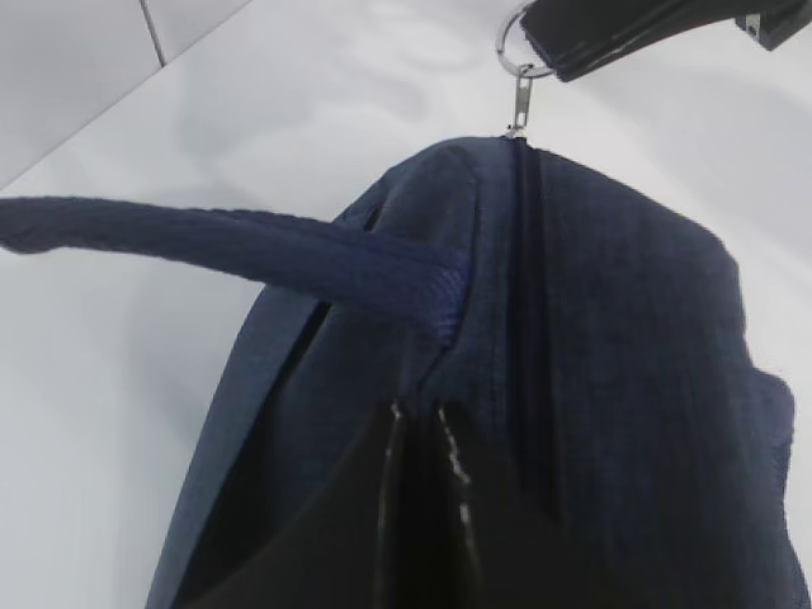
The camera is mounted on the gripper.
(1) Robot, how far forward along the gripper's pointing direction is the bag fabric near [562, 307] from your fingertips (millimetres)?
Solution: 23 mm
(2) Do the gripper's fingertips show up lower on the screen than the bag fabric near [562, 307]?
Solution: yes
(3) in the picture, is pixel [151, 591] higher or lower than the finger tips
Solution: lower
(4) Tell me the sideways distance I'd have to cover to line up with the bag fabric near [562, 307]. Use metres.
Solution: 0.031 m to the right
